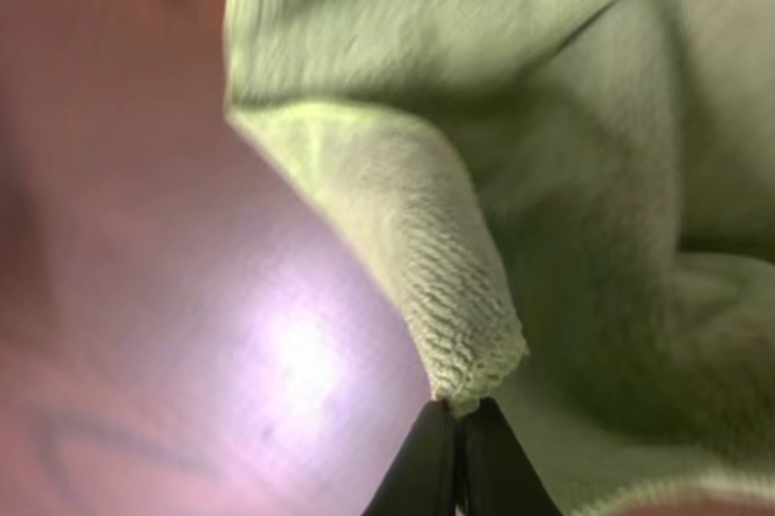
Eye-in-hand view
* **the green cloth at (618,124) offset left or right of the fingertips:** Right: 58 millimeters
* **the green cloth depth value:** 199 millimeters
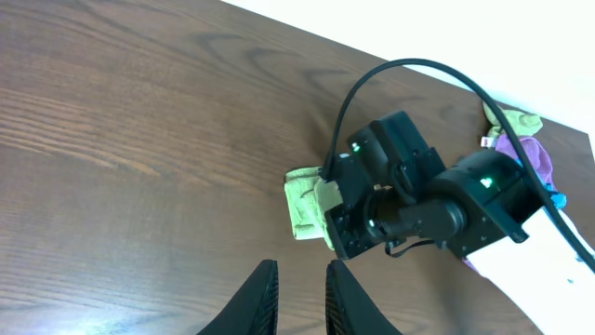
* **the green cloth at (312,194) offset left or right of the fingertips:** Right: 21 millimeters
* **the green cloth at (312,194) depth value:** 492 millimeters
